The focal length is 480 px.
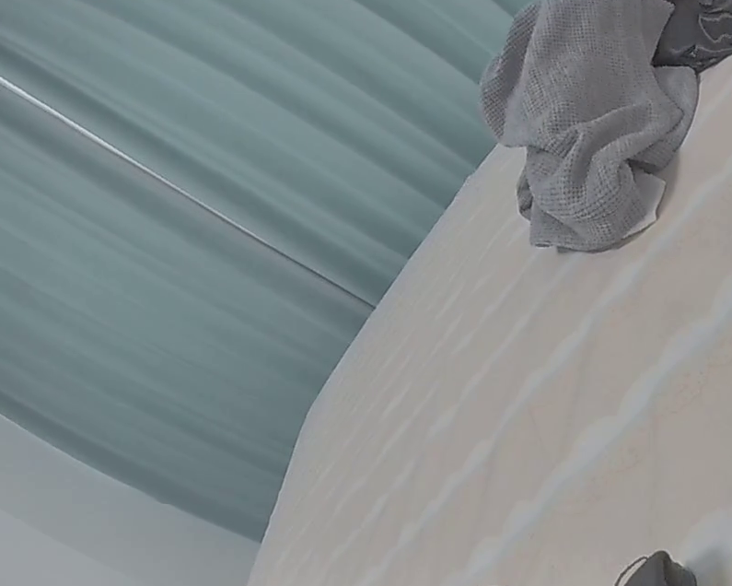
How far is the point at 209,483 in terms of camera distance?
95.69 inches

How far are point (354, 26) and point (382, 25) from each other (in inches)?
3.28

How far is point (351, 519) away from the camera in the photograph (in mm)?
459

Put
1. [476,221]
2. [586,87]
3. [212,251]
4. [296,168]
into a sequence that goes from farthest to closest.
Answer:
[212,251] → [296,168] → [476,221] → [586,87]

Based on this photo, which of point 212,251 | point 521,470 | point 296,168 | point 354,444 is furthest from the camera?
point 212,251

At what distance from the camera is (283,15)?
1.45m

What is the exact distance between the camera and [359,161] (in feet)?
5.25

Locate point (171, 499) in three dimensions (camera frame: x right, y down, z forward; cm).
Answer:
(-110.1, 102.5, 247.1)

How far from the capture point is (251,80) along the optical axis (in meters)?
1.55

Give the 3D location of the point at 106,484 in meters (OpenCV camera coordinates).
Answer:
(-1.385, 0.870, 2.329)

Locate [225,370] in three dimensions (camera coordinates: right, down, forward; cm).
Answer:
(-60.4, 30.6, 208.7)

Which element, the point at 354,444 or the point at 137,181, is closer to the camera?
the point at 354,444

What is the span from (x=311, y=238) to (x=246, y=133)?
40.7 centimetres

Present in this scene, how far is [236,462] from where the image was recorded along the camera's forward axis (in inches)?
92.24

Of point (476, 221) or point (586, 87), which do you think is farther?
point (476, 221)

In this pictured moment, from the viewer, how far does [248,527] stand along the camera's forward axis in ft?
8.48

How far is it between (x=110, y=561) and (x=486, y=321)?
2.47m

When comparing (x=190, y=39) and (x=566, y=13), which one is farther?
(x=190, y=39)

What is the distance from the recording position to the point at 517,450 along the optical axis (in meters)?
0.23

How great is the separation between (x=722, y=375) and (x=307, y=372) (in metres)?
1.95

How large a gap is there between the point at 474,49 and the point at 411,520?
142.8 centimetres

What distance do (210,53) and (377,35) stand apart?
1.703ft

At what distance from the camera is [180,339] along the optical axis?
80.67 inches
